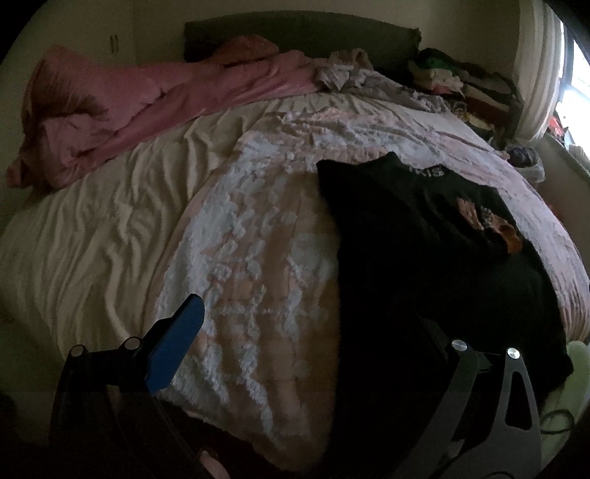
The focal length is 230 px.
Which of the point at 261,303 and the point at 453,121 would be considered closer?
the point at 261,303

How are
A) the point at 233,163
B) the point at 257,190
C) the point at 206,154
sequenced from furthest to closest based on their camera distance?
1. the point at 206,154
2. the point at 233,163
3. the point at 257,190

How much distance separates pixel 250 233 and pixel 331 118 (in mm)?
457

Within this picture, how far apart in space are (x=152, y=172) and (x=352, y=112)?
24.27 inches

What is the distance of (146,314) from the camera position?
183mm

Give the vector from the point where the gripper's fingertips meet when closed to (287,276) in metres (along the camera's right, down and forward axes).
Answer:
(-0.007, 0.006, 0.089)

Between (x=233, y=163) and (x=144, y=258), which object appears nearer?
(x=144, y=258)

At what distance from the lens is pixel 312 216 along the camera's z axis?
11.21 inches

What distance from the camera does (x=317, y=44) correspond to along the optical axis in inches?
53.49

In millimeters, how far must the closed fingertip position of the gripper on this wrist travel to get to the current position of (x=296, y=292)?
81

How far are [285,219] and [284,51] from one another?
5.988 ft

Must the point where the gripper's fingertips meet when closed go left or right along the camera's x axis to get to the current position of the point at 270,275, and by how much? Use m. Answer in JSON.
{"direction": "left", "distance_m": 0.024}

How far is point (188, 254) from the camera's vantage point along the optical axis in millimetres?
234

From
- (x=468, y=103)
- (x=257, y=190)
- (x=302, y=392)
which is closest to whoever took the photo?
(x=302, y=392)

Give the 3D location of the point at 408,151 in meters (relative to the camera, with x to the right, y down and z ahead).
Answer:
(0.259, -0.190, 0.445)

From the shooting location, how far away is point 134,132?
1.649 ft

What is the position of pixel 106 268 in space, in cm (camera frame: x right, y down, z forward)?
(-24.5, 4.3, 21.7)

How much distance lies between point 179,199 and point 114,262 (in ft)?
0.45

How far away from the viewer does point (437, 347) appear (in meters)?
0.06

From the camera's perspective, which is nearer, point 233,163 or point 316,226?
point 316,226

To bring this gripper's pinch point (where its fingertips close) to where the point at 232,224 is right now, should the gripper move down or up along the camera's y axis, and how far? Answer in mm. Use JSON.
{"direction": "up", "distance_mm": 48}

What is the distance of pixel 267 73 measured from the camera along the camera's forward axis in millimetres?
761

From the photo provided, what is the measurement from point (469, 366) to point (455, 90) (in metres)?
1.97

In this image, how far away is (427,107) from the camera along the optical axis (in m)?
0.82

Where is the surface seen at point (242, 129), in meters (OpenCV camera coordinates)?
(-0.130, -0.261, 0.508)

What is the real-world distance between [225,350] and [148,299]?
99 millimetres

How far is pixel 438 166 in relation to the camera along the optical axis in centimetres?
37.0
